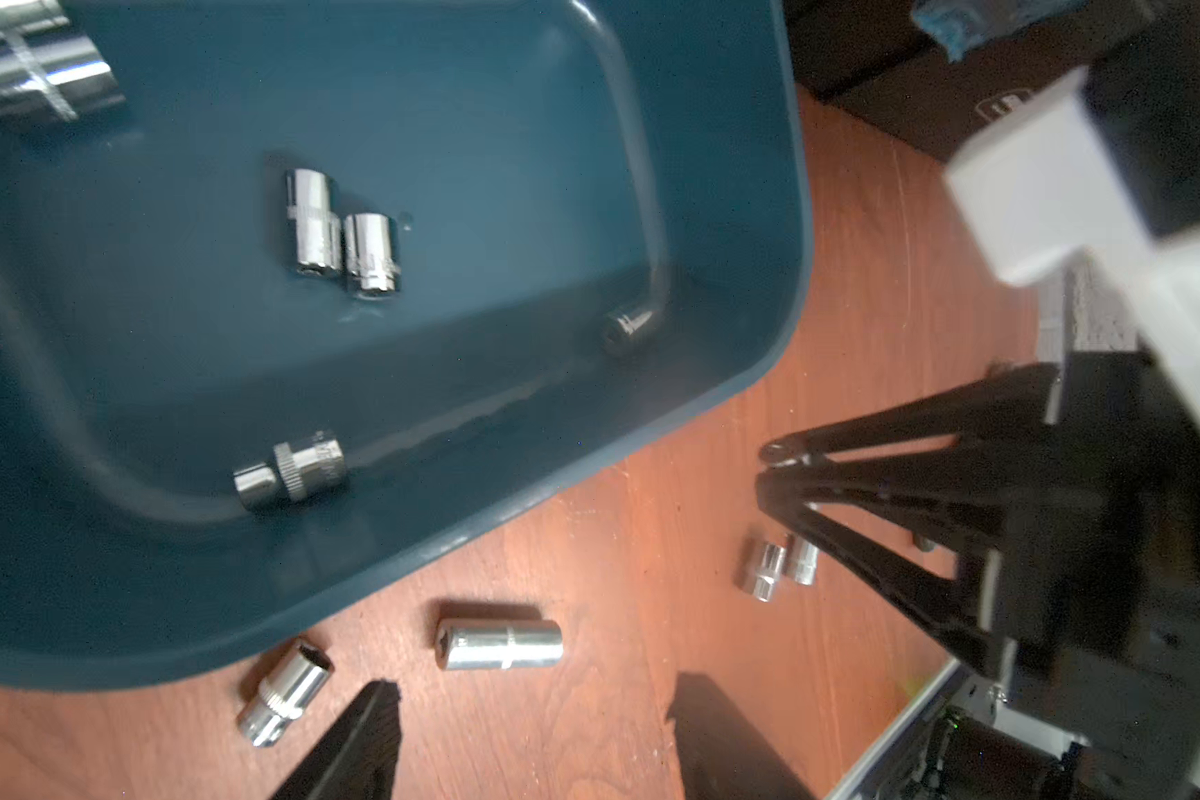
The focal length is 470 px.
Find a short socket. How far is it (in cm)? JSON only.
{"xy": [285, 691], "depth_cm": 14.0}
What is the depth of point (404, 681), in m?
0.172
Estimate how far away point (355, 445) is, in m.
0.153
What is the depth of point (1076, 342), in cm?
46.8
